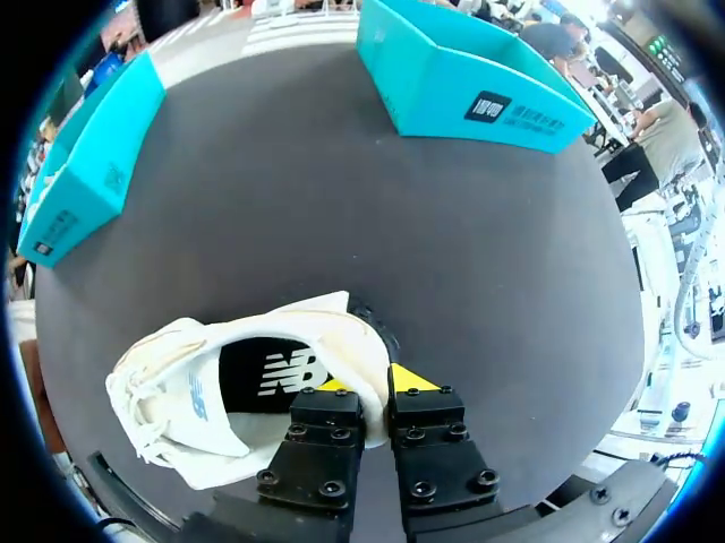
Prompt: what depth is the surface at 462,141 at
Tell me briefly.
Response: The estimated depth of the surface at 462,141 from the camera is 28.7 centimeters.

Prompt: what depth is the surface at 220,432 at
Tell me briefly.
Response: The estimated depth of the surface at 220,432 from the camera is 8.5 centimeters.

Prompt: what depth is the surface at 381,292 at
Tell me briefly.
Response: The estimated depth of the surface at 381,292 from the camera is 22.4 centimeters.

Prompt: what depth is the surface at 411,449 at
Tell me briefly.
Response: The estimated depth of the surface at 411,449 from the camera is 6.1 centimeters.

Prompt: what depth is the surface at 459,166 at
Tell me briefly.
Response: The estimated depth of the surface at 459,166 from the camera is 27.4 centimeters.

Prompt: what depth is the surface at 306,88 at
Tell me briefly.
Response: The estimated depth of the surface at 306,88 from the camera is 26.1 centimeters.

